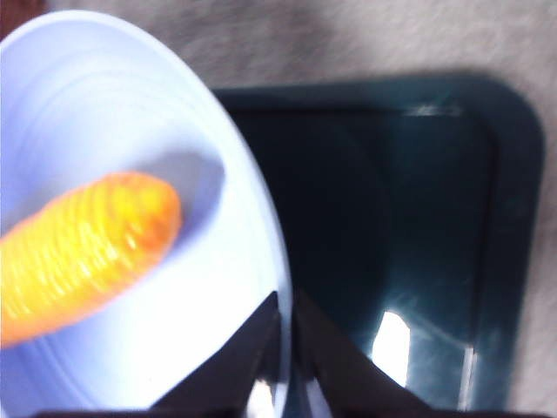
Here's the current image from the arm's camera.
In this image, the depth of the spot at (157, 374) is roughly 17 centimetres.
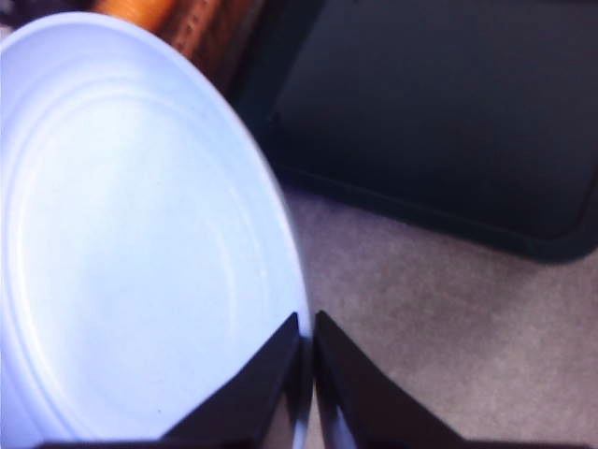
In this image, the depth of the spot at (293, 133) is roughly 31 centimetres.
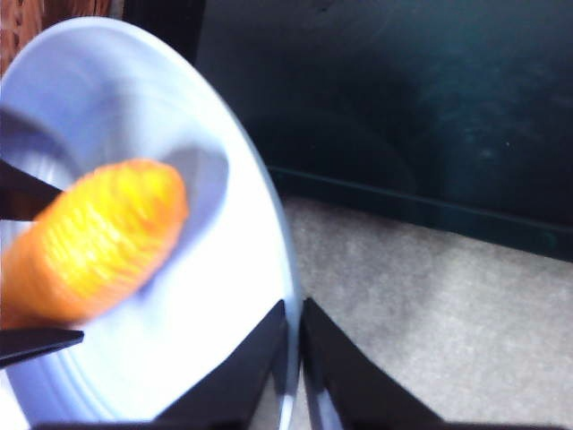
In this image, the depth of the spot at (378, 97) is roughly 17 centimetres.
